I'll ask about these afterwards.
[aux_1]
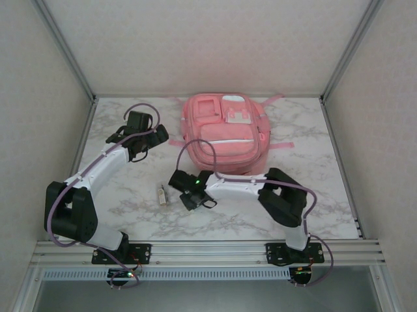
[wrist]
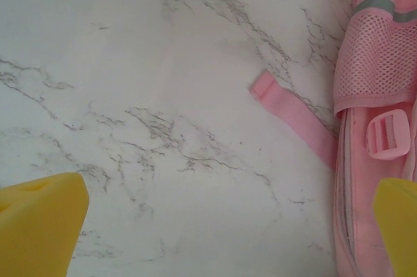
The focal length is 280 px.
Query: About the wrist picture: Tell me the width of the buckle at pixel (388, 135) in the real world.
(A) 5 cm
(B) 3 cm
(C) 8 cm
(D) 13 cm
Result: B
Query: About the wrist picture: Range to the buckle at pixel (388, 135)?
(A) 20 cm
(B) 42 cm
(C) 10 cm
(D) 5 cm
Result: A
